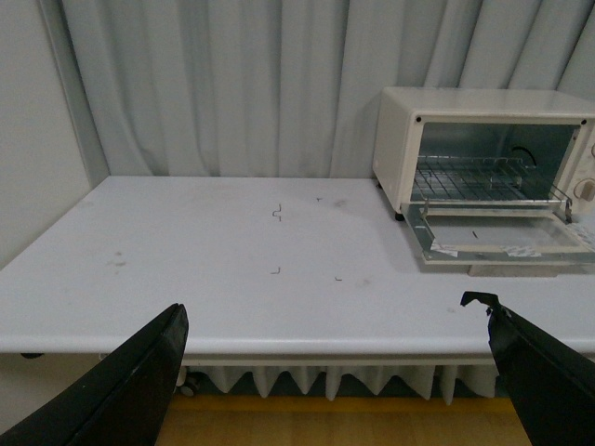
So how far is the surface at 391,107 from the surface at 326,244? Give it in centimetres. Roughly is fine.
27 centimetres.
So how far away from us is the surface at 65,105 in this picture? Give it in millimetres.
675 millimetres.
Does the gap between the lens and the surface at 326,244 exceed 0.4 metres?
Yep.
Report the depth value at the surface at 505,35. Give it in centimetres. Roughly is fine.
66 centimetres.
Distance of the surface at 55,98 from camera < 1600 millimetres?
Yep.
